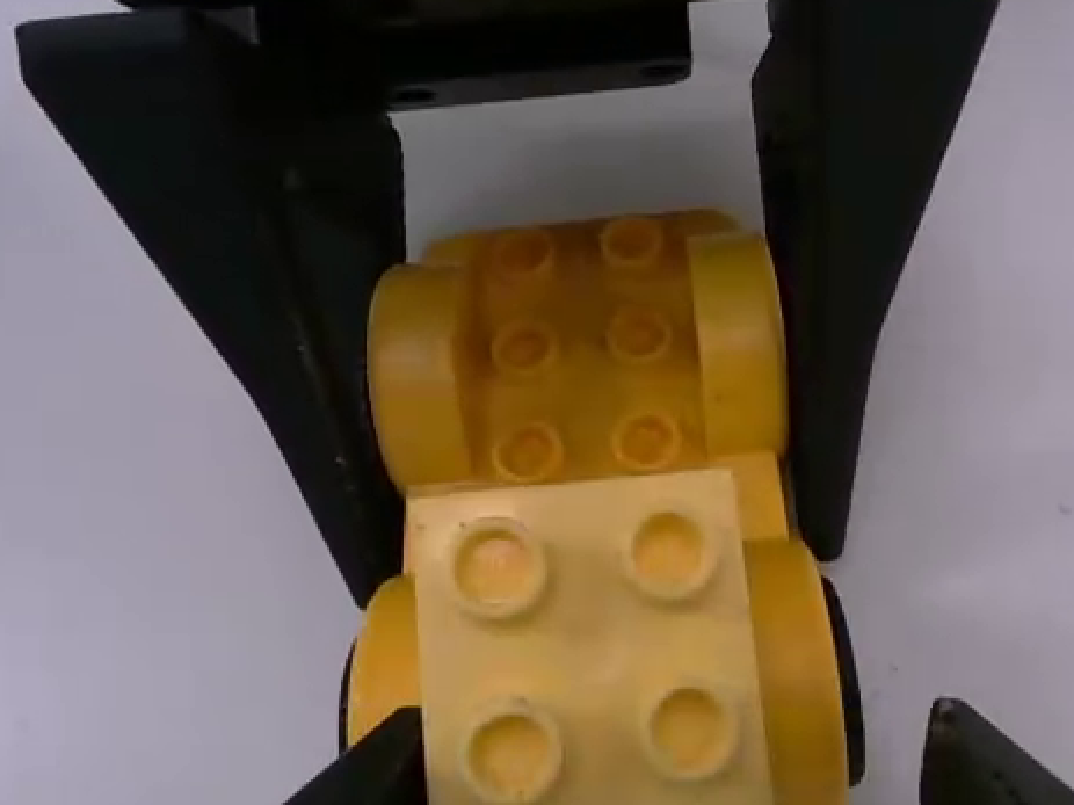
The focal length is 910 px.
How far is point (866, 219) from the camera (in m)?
0.103
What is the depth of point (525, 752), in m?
0.088
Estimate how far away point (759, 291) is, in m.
0.119
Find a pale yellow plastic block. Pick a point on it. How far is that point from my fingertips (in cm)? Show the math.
Where the fingertips would meet: at (682, 754), depth ≈ 9.5 cm
Pale yellow plastic block: at (597, 757), depth ≈ 8.8 cm
Forward = object depth − fingertip depth = 8.8 − 9.5 = -0.7 cm
Right of the fingertips ≈ -0.8 cm
Down from the fingertips ≈ -0.2 cm
Distance = √(forward² + right² + down²) = √((-0.7)² + (-0.8)² + (-0.2)²) = 1.1 cm
